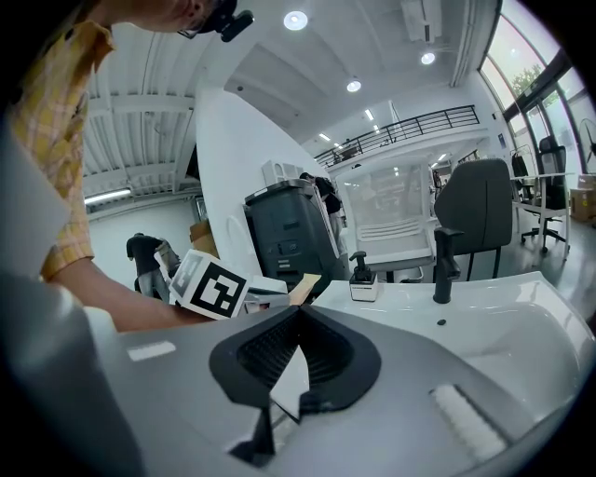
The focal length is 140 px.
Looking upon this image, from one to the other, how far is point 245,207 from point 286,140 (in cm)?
286.6

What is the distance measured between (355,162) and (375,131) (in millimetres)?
1457

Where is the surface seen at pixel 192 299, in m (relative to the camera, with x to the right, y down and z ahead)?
(-0.112, 0.067, 0.119)

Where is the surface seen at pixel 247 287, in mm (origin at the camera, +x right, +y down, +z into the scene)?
(-65, 65, 165)

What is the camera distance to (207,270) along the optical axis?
13.7 centimetres

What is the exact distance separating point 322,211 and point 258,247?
633 millimetres

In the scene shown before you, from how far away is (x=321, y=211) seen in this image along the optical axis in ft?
3.861

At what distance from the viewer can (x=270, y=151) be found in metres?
2.610

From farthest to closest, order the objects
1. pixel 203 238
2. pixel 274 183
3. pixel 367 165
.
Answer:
1. pixel 274 183
2. pixel 203 238
3. pixel 367 165

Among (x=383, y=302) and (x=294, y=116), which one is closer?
(x=383, y=302)

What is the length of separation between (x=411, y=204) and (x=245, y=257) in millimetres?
1148

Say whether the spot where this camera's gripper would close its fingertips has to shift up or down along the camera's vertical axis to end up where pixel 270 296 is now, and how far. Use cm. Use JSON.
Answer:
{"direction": "down", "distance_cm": 4.5}

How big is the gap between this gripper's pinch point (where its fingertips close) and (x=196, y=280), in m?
0.105

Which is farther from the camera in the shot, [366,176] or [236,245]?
[236,245]

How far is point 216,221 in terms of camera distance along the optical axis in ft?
3.213

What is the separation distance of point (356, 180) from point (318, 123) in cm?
594.5

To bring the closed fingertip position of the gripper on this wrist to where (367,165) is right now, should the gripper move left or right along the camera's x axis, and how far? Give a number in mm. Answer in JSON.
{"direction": "right", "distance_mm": 301}

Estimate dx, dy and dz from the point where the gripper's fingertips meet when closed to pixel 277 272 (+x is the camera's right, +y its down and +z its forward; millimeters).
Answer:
(-172, 247, 1012)

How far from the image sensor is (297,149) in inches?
131.87

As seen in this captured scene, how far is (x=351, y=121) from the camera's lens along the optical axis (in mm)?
4405

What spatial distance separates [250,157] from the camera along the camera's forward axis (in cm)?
221.7

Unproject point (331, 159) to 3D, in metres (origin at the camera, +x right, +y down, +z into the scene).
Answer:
(1.431, -3.303, 5.562)

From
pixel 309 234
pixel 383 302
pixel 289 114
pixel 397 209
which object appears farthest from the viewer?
pixel 289 114

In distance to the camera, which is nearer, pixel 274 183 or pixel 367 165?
pixel 367 165

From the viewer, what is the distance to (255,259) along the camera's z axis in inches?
44.82

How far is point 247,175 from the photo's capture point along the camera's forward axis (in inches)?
84.73

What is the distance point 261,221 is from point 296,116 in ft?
19.853
